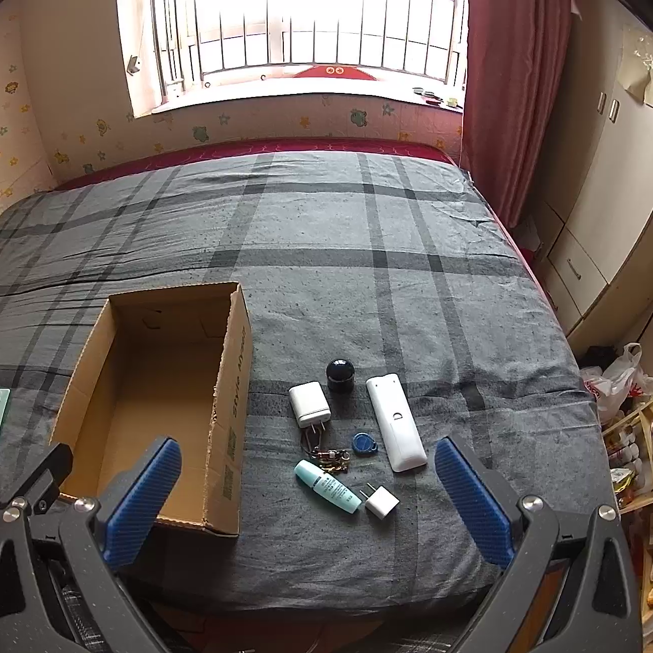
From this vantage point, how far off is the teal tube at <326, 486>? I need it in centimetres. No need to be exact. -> Roughly 33 cm from the viewpoint.
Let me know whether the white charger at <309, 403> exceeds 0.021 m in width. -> yes
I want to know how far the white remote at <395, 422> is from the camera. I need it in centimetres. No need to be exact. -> Looks like 37 cm.
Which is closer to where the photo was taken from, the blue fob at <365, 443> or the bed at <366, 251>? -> Looks like the blue fob.
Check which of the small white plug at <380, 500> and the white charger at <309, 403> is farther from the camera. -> Probably the white charger.
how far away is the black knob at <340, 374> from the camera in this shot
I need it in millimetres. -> Roughly 398 mm from the viewpoint.
